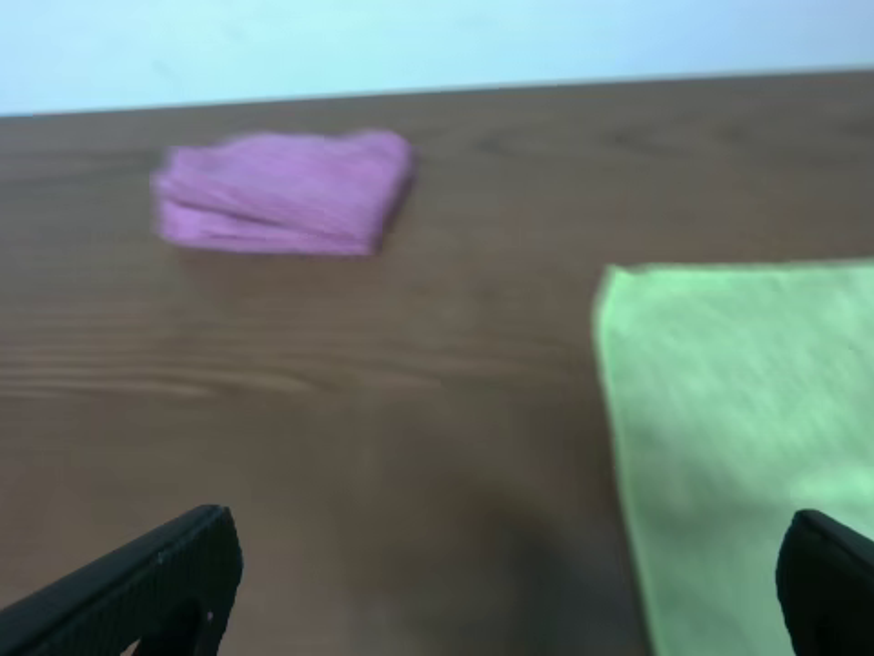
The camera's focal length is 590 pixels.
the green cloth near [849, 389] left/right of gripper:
right
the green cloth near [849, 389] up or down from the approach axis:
down
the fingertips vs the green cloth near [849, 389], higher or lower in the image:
lower
